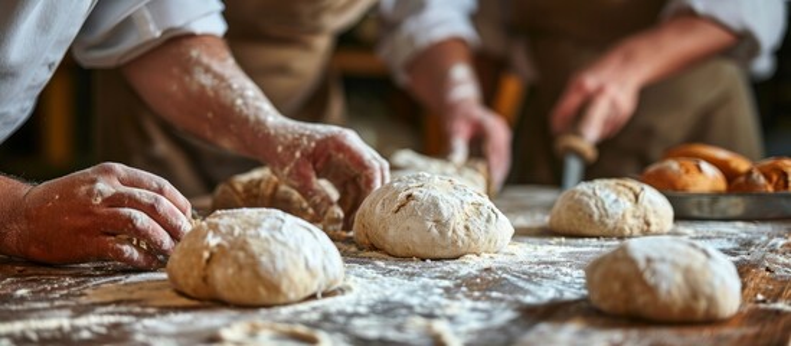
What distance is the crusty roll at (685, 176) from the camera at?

~169.8 cm

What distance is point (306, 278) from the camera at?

~120.9 cm

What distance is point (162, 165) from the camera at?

~222.7 cm

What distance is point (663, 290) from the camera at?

~115.6 cm

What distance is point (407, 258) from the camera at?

~139.3 cm

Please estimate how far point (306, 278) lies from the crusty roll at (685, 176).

~66.3 cm

